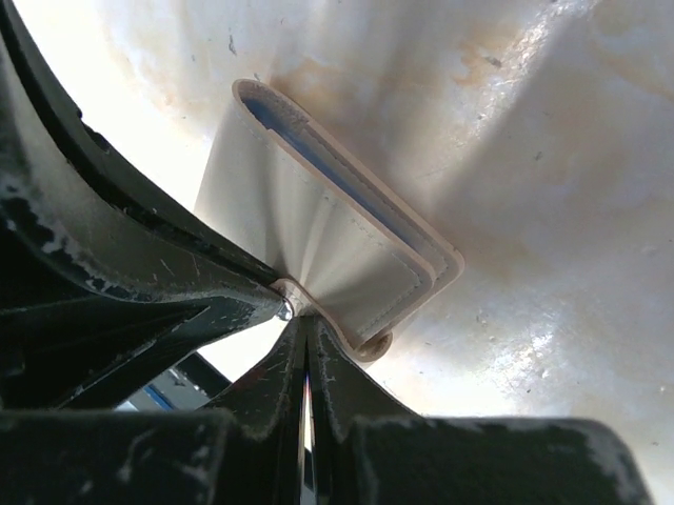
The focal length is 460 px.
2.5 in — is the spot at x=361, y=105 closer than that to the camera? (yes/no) No.
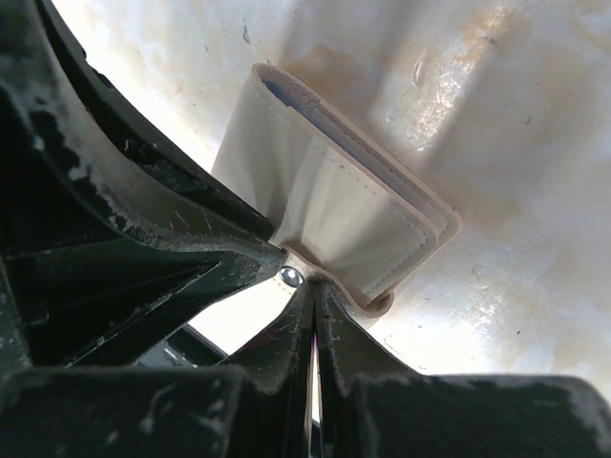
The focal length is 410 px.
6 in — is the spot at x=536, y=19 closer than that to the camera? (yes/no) Yes.
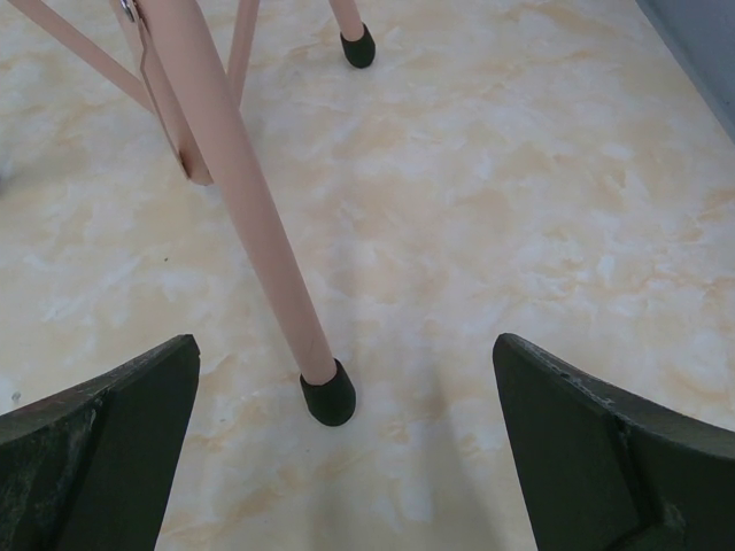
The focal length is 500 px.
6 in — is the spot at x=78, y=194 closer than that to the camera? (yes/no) No.
